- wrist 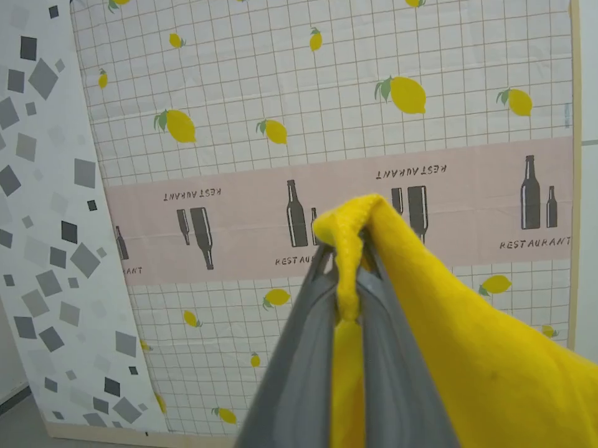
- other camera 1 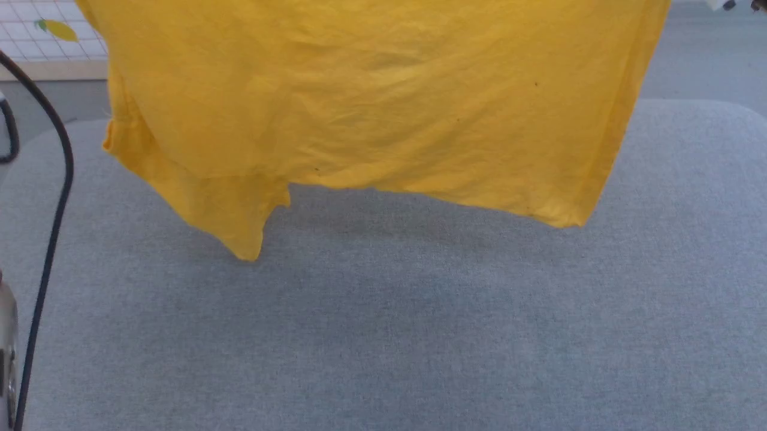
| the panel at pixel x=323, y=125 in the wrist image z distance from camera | 29.2 inches |
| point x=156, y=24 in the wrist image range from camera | 30.6 inches |
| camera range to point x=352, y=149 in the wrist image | 29.0 inches |
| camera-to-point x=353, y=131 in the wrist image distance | 28.7 inches |
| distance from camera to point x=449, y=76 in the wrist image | 25.6 inches |
